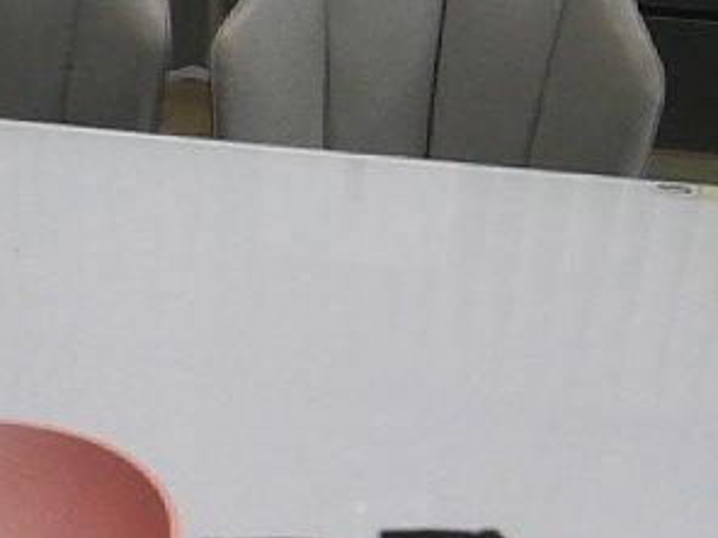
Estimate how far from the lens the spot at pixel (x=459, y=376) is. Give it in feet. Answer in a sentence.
The distance between the lens and the spot at pixel (x=459, y=376) is 1.9 feet.

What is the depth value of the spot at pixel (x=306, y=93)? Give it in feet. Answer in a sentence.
The spot at pixel (x=306, y=93) appears at a camera distance of 4.3 feet.

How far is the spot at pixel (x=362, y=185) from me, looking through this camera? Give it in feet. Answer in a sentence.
From the viewpoint of this photo, the spot at pixel (x=362, y=185) is 2.8 feet away.

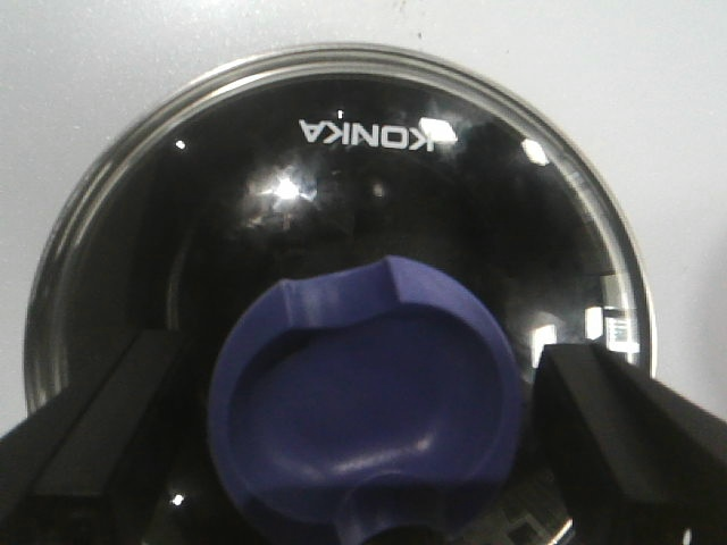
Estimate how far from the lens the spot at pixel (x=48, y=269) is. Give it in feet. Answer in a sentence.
The distance between the lens and the spot at pixel (x=48, y=269) is 0.5 feet.

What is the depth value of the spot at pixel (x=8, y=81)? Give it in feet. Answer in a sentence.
The spot at pixel (x=8, y=81) appears at a camera distance of 0.8 feet.

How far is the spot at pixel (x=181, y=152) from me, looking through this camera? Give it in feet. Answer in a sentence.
From the viewpoint of this photo, the spot at pixel (x=181, y=152) is 0.5 feet away.

